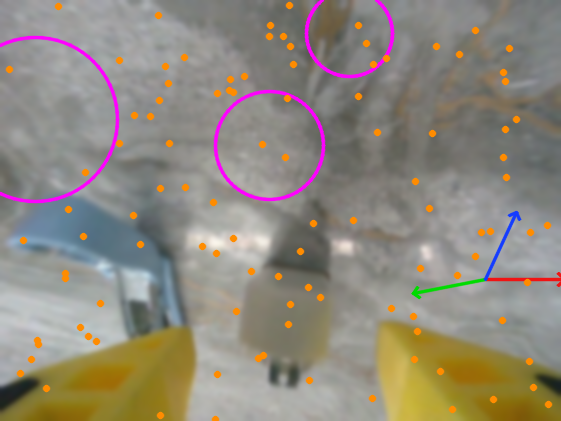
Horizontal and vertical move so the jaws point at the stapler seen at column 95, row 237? left: 5.4 centimetres, up: 2.3 centimetres
